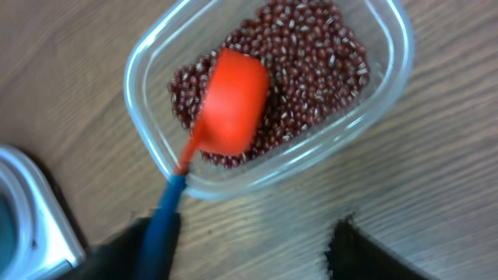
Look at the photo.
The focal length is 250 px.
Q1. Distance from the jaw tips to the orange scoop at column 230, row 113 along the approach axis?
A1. Approx. 6.5 cm.

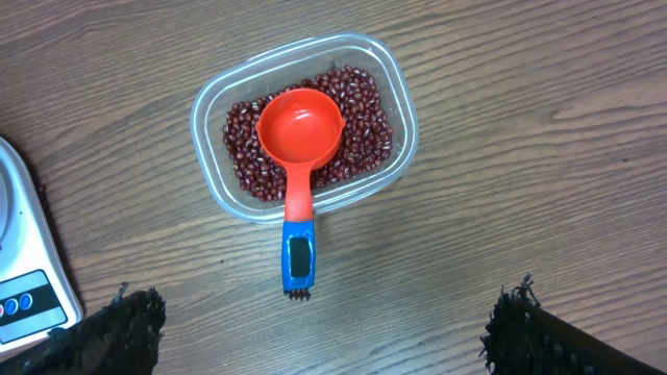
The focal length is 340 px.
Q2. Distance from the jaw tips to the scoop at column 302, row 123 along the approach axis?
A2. Approx. 20.0 cm.

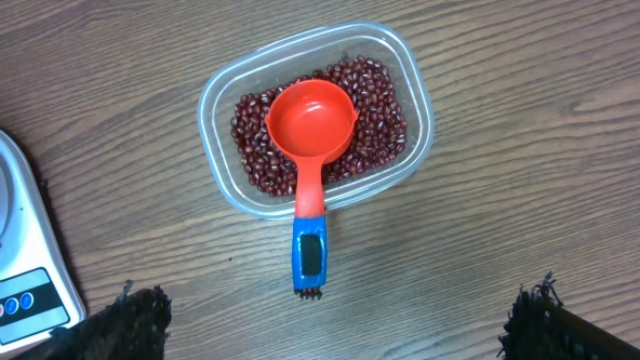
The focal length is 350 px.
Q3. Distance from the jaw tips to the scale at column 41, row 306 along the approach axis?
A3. Approx. 16.0 cm.

